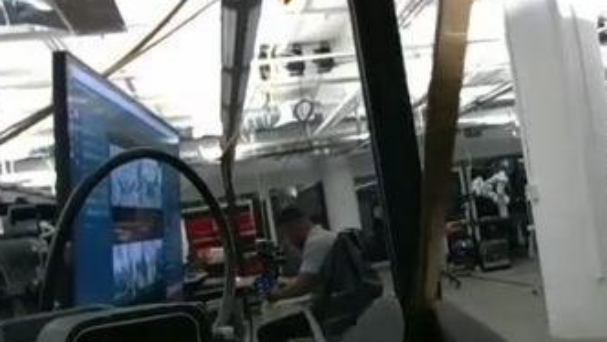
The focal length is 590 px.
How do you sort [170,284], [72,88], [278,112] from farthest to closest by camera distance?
[278,112]
[170,284]
[72,88]

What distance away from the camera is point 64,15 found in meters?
3.738

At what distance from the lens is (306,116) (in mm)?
5274

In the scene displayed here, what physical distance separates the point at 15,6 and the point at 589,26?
341.9cm

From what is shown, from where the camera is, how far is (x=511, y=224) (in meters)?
5.092

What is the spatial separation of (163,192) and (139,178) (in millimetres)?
151

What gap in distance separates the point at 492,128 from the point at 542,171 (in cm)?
176.0

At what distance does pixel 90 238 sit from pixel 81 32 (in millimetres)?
3509

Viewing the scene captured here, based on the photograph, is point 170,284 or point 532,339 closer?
point 170,284

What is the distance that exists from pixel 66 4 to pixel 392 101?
11.501 feet

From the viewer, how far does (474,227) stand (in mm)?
5239

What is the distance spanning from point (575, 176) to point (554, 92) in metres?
0.516

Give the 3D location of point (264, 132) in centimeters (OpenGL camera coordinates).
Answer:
(-32.5, 32.1, -521.0)

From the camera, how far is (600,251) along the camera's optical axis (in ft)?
10.808

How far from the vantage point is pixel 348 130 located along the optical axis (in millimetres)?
5303

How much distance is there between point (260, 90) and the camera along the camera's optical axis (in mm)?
5281

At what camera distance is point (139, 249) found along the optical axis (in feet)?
3.350

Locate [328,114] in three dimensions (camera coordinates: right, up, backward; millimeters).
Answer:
(229, 490, -5284)

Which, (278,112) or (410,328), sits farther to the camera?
(278,112)

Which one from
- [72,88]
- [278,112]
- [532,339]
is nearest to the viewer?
[72,88]

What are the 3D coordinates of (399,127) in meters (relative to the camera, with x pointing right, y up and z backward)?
(0.087, 0.039, -0.530)

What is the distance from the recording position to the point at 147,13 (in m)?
4.050
